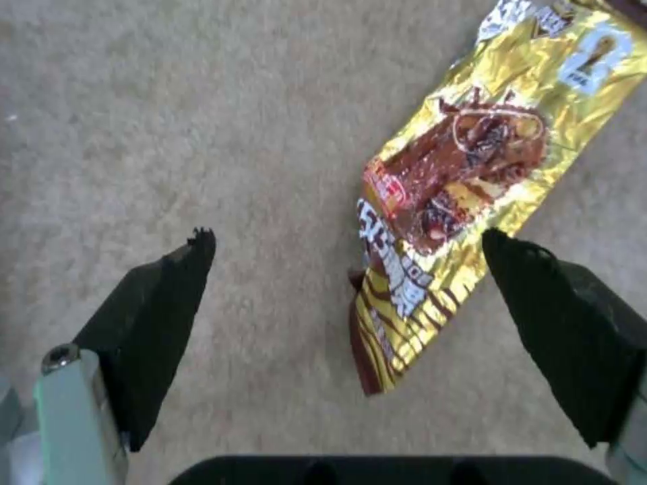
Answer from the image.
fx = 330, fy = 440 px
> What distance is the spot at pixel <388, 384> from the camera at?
15.2 centimeters
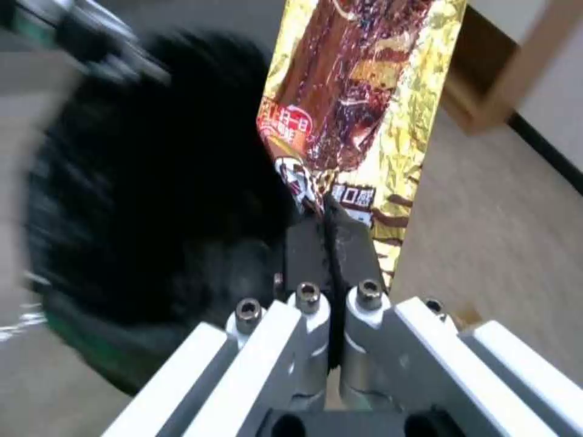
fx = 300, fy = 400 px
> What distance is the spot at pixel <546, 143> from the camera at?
123.0 centimeters
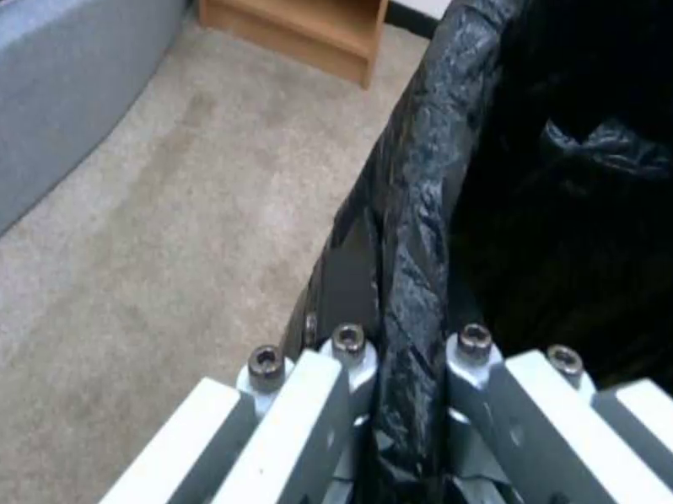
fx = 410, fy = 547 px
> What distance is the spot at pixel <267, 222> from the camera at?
64.7 centimeters
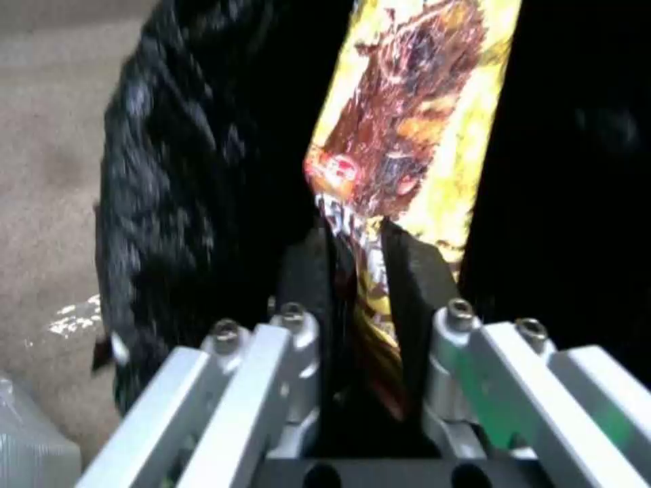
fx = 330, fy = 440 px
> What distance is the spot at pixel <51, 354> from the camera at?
39.3 centimeters
